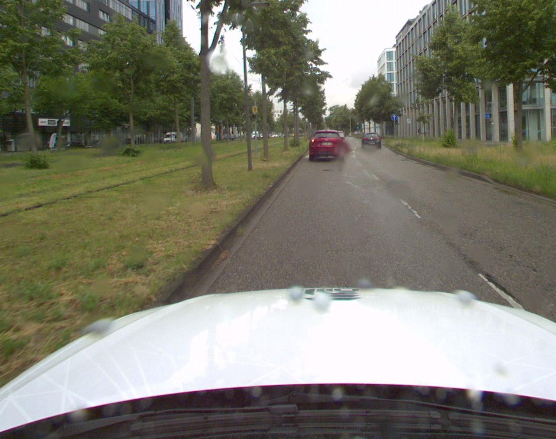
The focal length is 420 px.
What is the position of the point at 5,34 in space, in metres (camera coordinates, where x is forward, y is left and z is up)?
(19.24, 12.48, 8.41)

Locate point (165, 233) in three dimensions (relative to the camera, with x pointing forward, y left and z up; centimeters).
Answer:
(601, 150, -14)

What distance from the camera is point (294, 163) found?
1851 centimetres

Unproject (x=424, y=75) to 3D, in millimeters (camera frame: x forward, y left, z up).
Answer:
(27313, -10326, 9815)

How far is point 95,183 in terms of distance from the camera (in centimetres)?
1343

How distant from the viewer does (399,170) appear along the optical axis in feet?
53.4

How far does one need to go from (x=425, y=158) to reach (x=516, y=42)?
21.4 ft

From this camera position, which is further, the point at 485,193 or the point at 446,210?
the point at 485,193

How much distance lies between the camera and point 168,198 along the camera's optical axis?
10.0 metres

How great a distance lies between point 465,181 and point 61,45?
1983 cm

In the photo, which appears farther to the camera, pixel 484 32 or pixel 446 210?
pixel 484 32

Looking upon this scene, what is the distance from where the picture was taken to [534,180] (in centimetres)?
957

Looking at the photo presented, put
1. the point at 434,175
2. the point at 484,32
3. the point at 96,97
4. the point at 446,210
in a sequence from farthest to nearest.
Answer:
the point at 96,97
the point at 484,32
the point at 434,175
the point at 446,210

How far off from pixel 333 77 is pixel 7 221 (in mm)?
25206

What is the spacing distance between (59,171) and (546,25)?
2213 cm

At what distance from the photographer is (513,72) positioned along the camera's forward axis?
16.3m

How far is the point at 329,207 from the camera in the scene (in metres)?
8.54

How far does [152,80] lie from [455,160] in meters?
29.2

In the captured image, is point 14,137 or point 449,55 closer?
point 449,55

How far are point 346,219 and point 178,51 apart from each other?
3824 centimetres

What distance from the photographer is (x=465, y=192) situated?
9.96m

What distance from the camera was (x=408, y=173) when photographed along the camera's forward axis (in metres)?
15.0

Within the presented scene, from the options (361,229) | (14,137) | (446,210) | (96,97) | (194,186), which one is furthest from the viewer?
(14,137)
